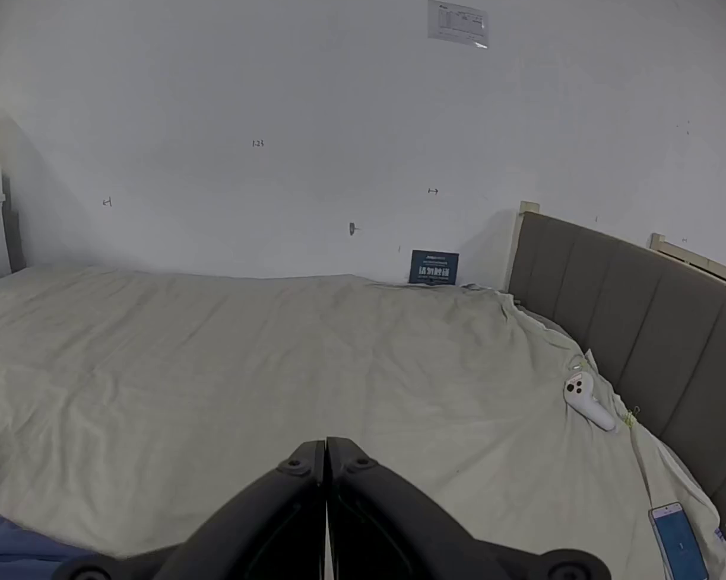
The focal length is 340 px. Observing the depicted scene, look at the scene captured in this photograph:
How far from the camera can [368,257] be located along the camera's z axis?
1.184 metres

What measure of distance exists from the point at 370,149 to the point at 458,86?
0.390 meters

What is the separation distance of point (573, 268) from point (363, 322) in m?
0.560

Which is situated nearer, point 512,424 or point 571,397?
point 512,424

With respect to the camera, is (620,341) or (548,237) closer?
(620,341)

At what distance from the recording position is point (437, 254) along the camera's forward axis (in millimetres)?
1197

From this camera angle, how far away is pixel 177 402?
0.468 meters

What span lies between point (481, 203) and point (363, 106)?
1.738 feet

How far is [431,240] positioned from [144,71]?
48.61 inches

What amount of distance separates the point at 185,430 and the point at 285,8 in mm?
1252

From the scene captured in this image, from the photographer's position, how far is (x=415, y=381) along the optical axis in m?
0.600

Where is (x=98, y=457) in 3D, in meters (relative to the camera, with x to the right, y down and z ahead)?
(-0.357, 0.231, 0.325)

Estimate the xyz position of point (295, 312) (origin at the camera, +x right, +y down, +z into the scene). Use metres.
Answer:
(-0.173, 0.057, 0.849)

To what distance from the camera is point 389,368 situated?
0.635 meters

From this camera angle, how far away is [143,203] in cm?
105.2

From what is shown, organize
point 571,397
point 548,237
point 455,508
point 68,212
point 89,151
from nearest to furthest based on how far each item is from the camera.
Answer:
point 455,508
point 571,397
point 548,237
point 89,151
point 68,212

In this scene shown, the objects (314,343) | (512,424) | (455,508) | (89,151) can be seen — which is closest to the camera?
(455,508)

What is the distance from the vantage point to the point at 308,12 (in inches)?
34.57

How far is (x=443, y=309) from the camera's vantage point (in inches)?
36.67

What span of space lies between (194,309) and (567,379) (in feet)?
2.921

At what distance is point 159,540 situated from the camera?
253 mm

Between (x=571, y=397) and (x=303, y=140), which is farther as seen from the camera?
(x=303, y=140)

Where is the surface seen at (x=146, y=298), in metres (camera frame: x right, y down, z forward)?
(-0.616, 0.021, 0.833)
